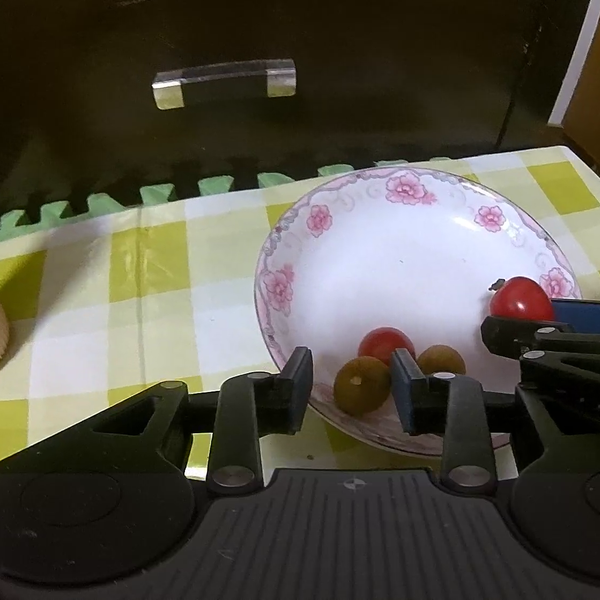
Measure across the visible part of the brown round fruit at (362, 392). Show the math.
Physical span ≈ 2.5 cm
Opposite edges: (362, 356), (362, 415)
Span in the image = 415 - 356 = 59 px
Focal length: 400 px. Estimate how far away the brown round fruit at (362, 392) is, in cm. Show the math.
Depth = focal length × physical span / span in the image = 400 × 2.5 / 59 = 16.9 cm
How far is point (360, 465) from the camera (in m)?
0.176
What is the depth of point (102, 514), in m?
0.044
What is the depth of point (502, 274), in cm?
24.4
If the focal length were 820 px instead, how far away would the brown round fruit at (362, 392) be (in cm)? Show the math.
Depth = focal length × physical span / span in the image = 820 × 2.5 / 59 = 34.7 cm
